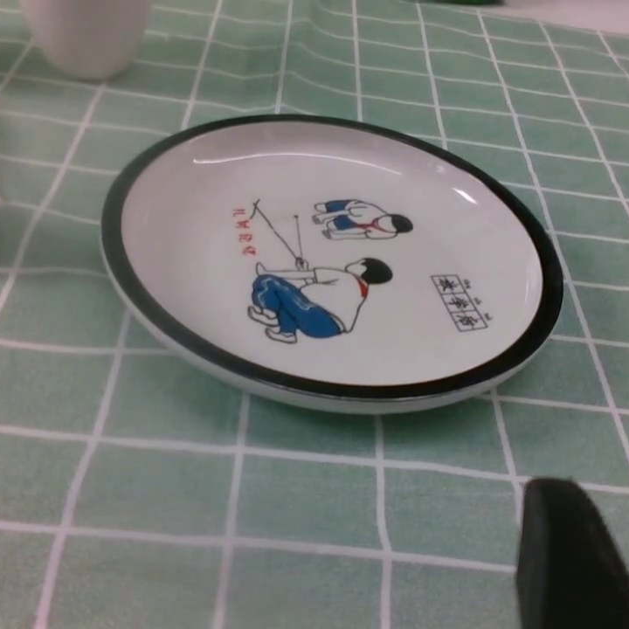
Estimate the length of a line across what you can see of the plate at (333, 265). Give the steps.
Actual size ~ 18.9 cm
Opposite edges: (102, 221), (559, 307)
Size in pixels = sqrt((559 - 102)**2 + (307 - 221)**2) = 465 px
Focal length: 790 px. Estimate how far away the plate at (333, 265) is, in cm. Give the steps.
Depth = focal length * actual size / size in pixels = 790 * 18.9 / 465 = 32.1 cm
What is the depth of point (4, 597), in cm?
22.1
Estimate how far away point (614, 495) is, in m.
0.289
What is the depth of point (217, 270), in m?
0.331
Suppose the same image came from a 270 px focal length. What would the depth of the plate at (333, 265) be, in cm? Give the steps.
Depth = focal length * actual size / size in pixels = 270 * 18.9 / 465 = 11.0 cm
